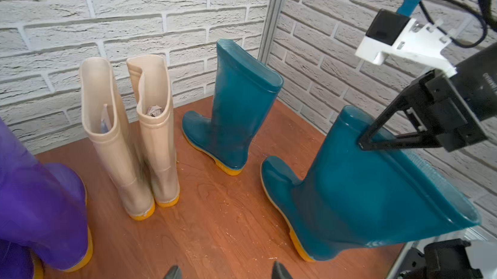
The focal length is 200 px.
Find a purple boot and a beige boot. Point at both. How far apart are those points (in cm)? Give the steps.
Purple boot: pixel (19, 198), depth: about 21.0 cm
Beige boot: pixel (113, 143), depth: about 24.9 cm
Difference across the image: about 9.4 cm
Depth difference = 24.9 - 21.0 = 3.9 cm
Distance = sqrt(difference across the image^2 + depth difference^2) = sqrt(9.4^2 + 3.9^2) = 10.2 cm
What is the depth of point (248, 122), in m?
0.422
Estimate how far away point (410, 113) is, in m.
0.240
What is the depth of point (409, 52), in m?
0.216
